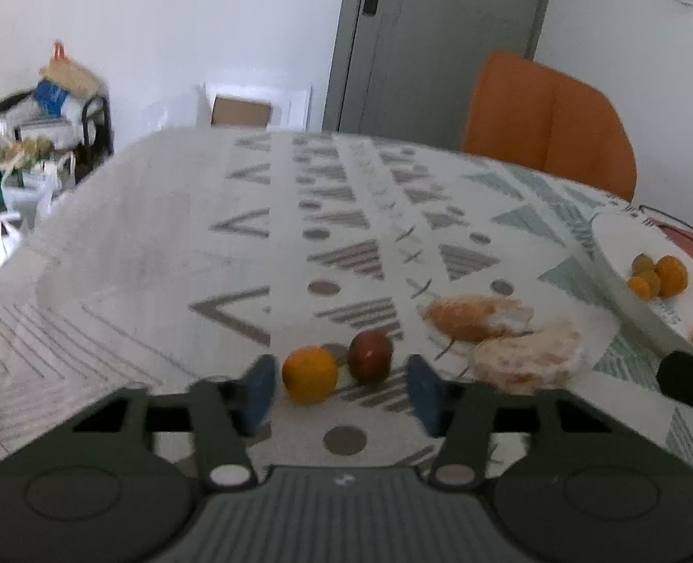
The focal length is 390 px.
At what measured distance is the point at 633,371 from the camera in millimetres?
210

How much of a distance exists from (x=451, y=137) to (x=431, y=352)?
167.3cm

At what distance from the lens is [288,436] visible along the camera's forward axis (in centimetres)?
15.4

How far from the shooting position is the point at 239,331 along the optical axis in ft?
0.623

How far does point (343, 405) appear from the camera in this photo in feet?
0.562

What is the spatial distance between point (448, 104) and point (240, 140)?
56.84 inches

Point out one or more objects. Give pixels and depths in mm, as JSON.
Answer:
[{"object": "dark red fruit", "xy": [371, 355], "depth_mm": 173}, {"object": "grey door", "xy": [439, 26], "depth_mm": 1326}, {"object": "small orange fruit", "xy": [309, 374], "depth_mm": 161}, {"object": "rack", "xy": [32, 133], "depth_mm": 1257}]

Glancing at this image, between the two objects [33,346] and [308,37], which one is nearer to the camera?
[33,346]

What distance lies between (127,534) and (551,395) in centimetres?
9.8

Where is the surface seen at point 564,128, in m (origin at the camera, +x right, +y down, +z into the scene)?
(0.488, -0.340, 0.710)

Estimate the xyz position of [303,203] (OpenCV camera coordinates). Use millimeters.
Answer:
(-34, -62, 300)

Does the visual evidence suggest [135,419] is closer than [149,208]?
Yes

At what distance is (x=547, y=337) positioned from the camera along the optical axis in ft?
0.687

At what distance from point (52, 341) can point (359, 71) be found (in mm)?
1589

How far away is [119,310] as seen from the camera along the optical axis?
18.4cm

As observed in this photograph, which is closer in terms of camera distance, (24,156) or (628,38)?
(628,38)

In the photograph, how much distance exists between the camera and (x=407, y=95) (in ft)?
4.991

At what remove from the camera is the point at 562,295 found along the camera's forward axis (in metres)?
0.262
